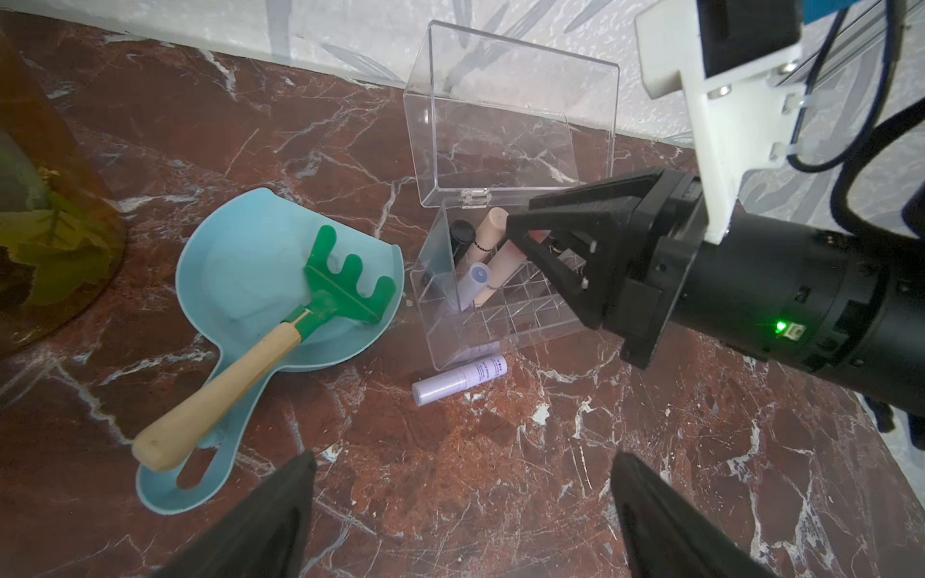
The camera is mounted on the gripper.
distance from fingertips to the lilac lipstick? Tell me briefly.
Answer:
Distance from the fingertips to the lilac lipstick: 0.162 meters.
